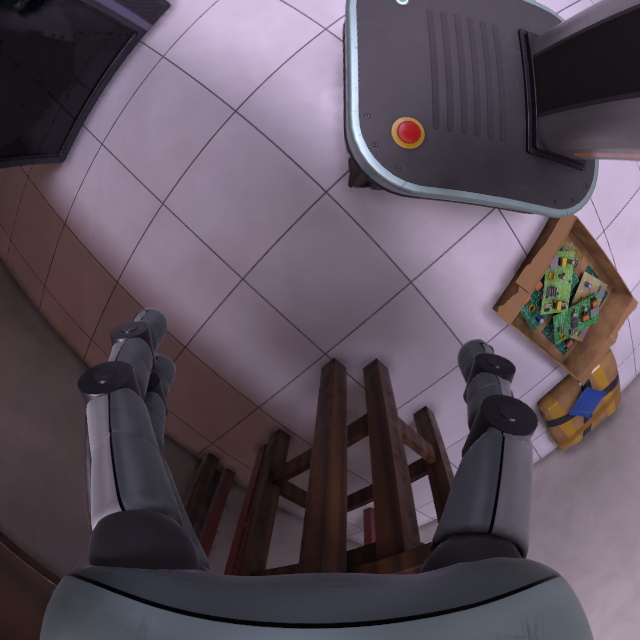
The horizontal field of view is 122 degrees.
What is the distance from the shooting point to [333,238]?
2.183ft

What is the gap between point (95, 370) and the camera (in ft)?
0.222

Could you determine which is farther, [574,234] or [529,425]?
[574,234]

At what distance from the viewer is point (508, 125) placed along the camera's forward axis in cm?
32.2

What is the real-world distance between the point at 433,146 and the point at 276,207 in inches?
15.27

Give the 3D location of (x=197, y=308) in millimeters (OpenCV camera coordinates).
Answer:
(-330, -31, 763)

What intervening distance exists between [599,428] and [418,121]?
134.0cm

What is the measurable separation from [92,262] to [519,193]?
106.5cm

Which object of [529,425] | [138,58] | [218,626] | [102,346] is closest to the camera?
[218,626]

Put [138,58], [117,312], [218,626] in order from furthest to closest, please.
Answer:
[117,312], [138,58], [218,626]

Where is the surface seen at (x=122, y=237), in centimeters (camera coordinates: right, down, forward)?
(-54.8, -22.9, 68.8)

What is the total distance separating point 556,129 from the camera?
26.1cm

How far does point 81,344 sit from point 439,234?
1.208 meters

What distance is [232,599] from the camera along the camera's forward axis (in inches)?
0.90

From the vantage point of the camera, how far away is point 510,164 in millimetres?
348

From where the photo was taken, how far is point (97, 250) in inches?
27.80

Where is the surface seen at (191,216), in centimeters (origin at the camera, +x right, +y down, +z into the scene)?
(-31.4, -25.3, 65.9)

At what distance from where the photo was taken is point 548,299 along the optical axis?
0.621 metres

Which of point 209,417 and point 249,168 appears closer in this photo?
point 249,168

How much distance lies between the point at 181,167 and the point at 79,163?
1.245 ft

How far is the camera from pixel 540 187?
1.163 ft

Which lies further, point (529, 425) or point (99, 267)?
point (99, 267)

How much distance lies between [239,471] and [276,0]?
150.7 cm
